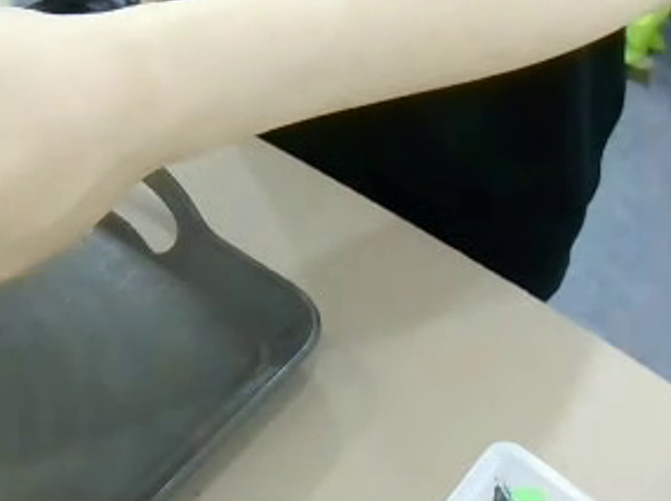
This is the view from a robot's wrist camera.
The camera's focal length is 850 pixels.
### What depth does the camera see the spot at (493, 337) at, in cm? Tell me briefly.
The spot at (493, 337) is at a depth of 44.3 cm.

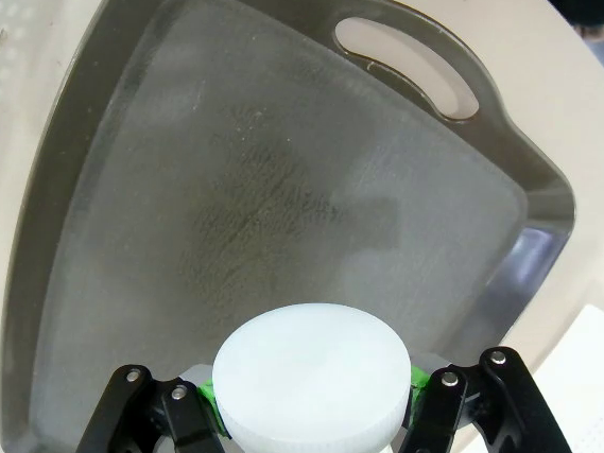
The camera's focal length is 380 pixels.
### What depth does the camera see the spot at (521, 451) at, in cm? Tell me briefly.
The spot at (521, 451) is at a depth of 6.7 cm.

